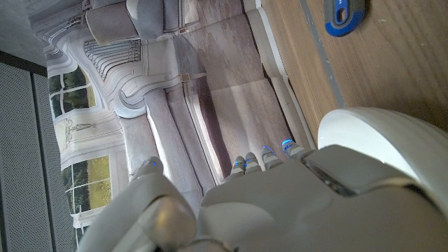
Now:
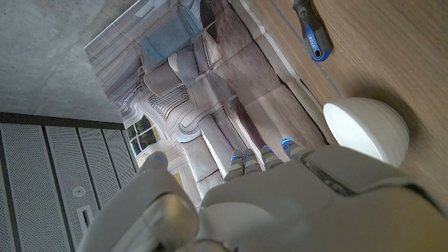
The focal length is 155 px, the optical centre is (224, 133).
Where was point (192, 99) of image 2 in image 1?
[144, 61]
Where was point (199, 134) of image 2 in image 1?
[144, 112]
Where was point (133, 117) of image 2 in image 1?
[63, 65]
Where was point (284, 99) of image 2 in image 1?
[263, 96]
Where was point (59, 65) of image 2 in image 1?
out of view
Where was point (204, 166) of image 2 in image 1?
[142, 157]
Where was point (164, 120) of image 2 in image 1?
[102, 79]
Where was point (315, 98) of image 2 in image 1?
[300, 107]
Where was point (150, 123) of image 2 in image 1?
[86, 80]
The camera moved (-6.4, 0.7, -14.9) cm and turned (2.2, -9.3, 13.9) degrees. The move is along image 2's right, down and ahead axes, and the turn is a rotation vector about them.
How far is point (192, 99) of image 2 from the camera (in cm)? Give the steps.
Same point in image 1: (144, 61)
Lens distortion: small, but non-square pixels can throw off triangulation
Depth by eye ≈ 66.3 cm
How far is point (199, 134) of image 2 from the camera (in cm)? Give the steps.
Same point in image 1: (144, 112)
Lens distortion: small
Without the rotation = (144, 112) rotated by (-2.2, 9.3, -13.9) degrees = (172, 135)
Shift in x = 172 - 199 = -27 px
Pixels from centre = 172 - 224 = -52 px
Depth = (focal length * move right - pixels from centre * move ahead) / shift = (155 * (-6.4) - (-52) * (-14.9)) / (-27) = (-992 - 774.8) / (-27) = -1766.8 / (-27) = 65.4 cm
